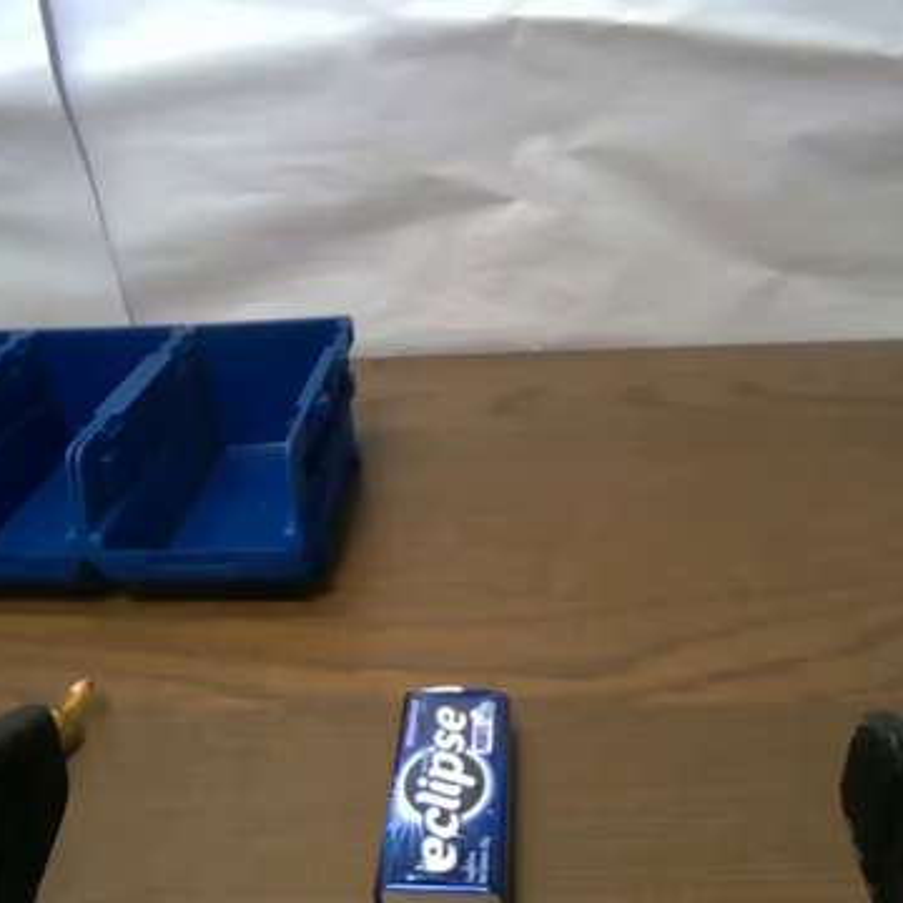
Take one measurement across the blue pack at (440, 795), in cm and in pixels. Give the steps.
Physical span ~ 3.8 cm
Edges: (390, 794), (510, 797)
Span in the image = sqrt((510 - 390)**2 + (797 - 794)**2) = 120 px
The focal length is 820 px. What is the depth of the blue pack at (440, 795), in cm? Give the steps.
Depth = focal length * physical span / span in the image = 820 * 3.8 / 120 = 26.0 cm
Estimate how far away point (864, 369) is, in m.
0.56
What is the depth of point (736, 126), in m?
0.52
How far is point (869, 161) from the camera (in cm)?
52.3
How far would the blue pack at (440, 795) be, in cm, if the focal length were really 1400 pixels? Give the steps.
Depth = focal length * physical span / span in the image = 1400 * 3.8 / 120 = 44.3 cm
